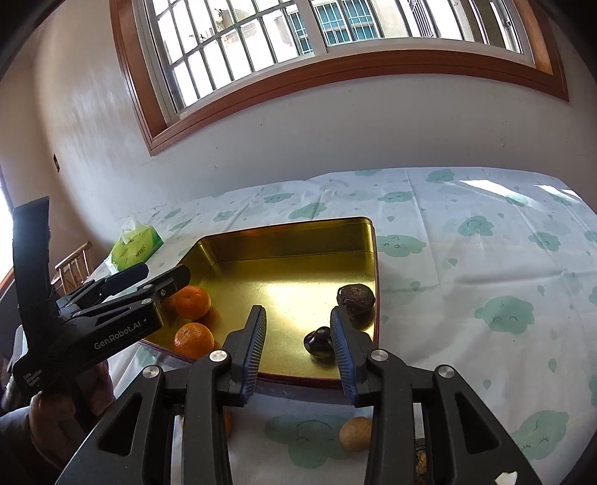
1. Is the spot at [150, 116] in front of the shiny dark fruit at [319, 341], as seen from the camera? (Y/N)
N
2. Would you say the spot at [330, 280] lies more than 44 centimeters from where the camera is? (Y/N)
N
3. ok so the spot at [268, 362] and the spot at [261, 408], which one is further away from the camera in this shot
It's the spot at [268, 362].
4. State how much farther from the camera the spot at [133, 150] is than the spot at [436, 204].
Approximately 49.2 centimeters.
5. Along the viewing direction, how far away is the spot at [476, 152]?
It's 41.8 centimeters away.
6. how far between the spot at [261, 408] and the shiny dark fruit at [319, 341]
7.2 centimeters
